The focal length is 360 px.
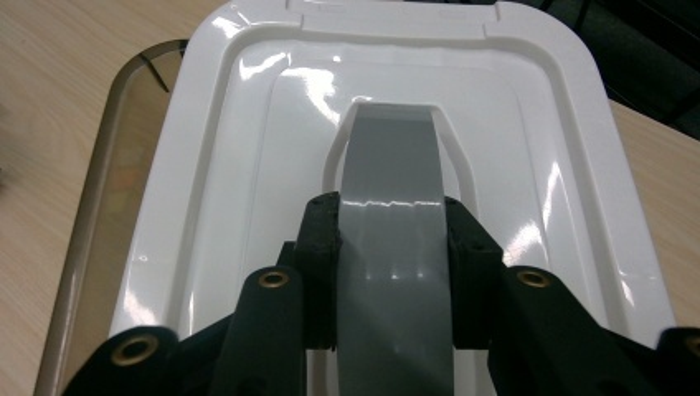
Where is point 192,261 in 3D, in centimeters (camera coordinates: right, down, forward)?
(-6.1, 2.5, 13.9)

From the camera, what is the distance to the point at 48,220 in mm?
294

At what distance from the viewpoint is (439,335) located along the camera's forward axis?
0.240 feet

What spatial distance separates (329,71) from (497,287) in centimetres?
14.8

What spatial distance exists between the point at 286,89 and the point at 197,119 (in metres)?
0.05

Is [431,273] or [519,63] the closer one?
[431,273]

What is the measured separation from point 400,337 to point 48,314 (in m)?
0.31

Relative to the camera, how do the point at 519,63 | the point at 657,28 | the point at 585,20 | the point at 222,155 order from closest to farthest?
the point at 222,155 < the point at 519,63 < the point at 657,28 < the point at 585,20

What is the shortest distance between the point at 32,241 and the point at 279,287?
327mm

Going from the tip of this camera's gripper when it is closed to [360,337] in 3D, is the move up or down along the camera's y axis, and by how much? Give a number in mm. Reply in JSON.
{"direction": "down", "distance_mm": 22}

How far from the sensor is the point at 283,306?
62 mm

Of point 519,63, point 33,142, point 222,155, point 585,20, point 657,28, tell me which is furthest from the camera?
point 585,20

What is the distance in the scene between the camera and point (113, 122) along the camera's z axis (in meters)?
0.18

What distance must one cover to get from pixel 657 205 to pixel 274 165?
344mm

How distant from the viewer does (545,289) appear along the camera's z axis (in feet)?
0.22

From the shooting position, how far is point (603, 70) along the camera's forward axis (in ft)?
4.09

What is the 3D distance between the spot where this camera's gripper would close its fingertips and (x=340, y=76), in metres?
0.10

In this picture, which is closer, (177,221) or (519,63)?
(177,221)

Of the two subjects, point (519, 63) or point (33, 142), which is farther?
point (33, 142)

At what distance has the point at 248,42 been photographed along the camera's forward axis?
191mm

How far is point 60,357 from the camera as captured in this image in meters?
0.14

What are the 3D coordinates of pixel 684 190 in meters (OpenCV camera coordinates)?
(0.305, -0.006, 0.324)

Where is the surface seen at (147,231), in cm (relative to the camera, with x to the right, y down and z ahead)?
(-7.5, 1.3, 13.3)

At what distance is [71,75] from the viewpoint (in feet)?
1.18

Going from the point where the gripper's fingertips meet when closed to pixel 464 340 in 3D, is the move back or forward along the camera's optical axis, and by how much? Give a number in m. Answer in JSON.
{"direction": "back", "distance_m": 0.035}

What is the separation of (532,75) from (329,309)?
0.580ft

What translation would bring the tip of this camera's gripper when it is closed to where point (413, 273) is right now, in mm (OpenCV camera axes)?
(5, 10, -35)
